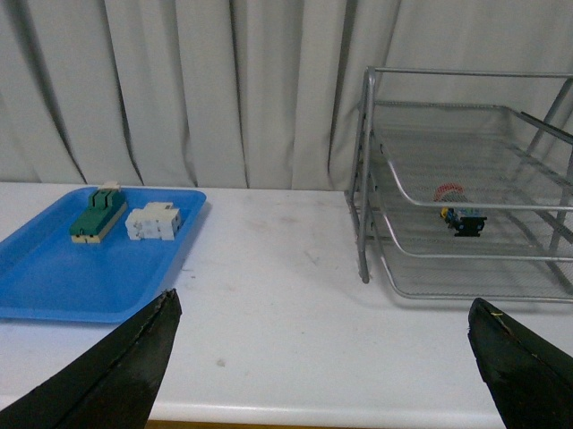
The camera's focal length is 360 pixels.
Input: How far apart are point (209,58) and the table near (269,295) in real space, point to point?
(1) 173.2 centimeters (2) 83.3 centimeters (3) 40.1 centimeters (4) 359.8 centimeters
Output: 3
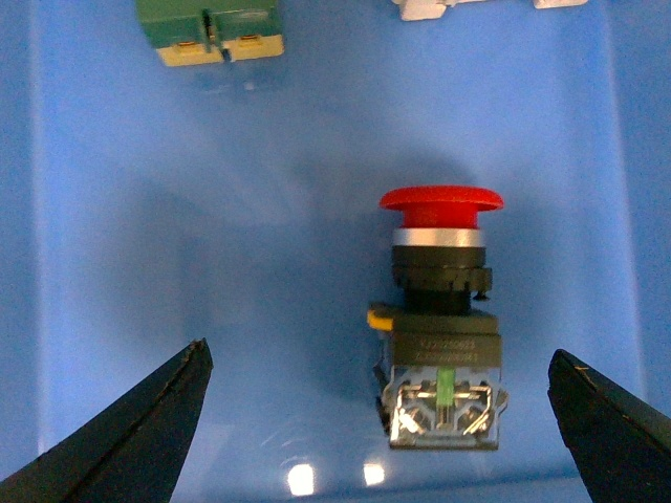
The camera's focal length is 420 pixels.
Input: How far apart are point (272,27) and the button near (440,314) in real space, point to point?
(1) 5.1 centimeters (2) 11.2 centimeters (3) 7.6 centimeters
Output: 2
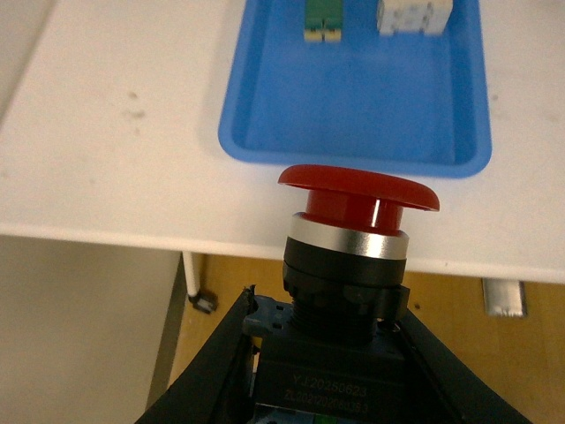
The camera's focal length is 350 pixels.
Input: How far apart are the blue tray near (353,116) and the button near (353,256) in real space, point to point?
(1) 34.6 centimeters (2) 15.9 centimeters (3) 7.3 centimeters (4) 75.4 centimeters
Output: 1
